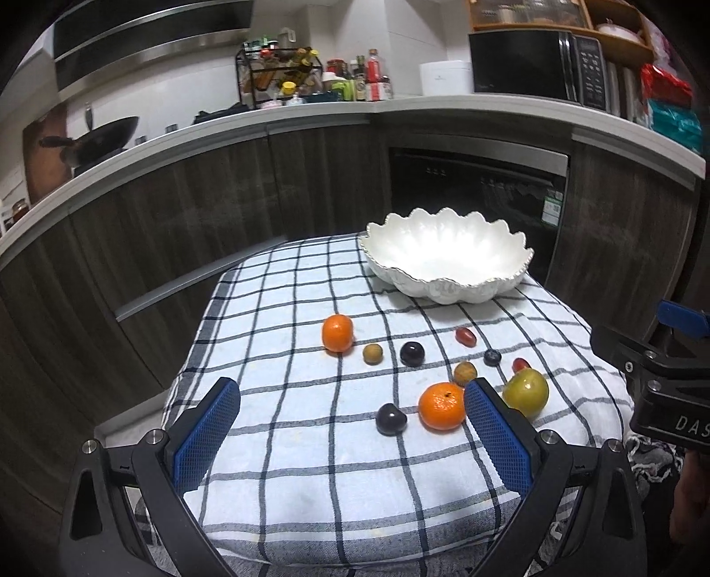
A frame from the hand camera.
From the look of it, the spot at (579,298) is 49.8 cm from the camera.
Measured in 3D, the distance from the spot at (371,81) to the spot at (332,86) is 17.9 cm.
distance from the spot at (459,160) to the spot at (579,298) is roughly 48.7 cm
The camera sees the spot at (265,397) at a depth of 27.7 cm.
Checking the spot at (498,229) against the spot at (279,90), the one with less depth is the spot at (498,229).
Between the spot at (459,160) and the spot at (332,86), the one more in the foreground is the spot at (459,160).
The spot at (265,397) lies at a distance from the spot at (498,229) of about 47.6 cm.
